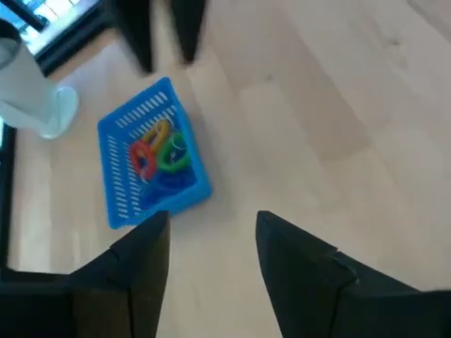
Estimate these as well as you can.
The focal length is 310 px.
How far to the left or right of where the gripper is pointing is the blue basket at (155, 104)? Left 4.7 centimeters
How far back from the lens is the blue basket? 37.9 centimeters
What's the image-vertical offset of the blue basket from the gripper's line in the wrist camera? Up 0.5 centimeters
